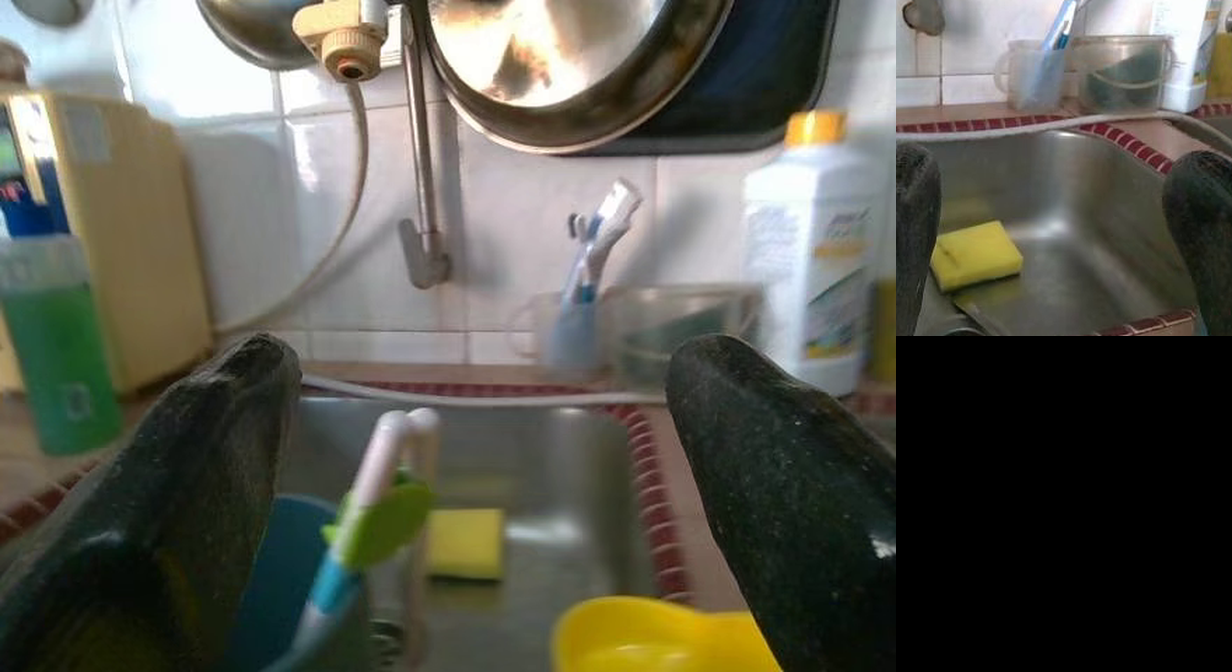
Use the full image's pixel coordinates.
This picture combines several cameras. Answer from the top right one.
Is it the case that the yellow sponge near (976, 255) lies farther from the camera than the surface at (1229, 112)? Answer in JSON.
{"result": false}
Is it the case that the surface at (1061, 319) lies farther from the camera than the surface at (1171, 127)? Answer in JSON.
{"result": false}
Is it the case that the surface at (1048, 178) lies farther from the camera than the surface at (1227, 127)? Answer in JSON.
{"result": false}
What's the depth of the surface at (1189, 56) in this frame in centimetres? No need to be exact. Answer in JSON.
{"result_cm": 62}
The yellow sponge near (976, 255) from the surface at (1189, 56), distance in centimetres? No need to be exact. Answer in JSON.
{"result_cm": 35}
From the camera, how far is the surface at (1095, 257) in centimetres? No need to be exact. Answer in JSON.
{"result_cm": 57}
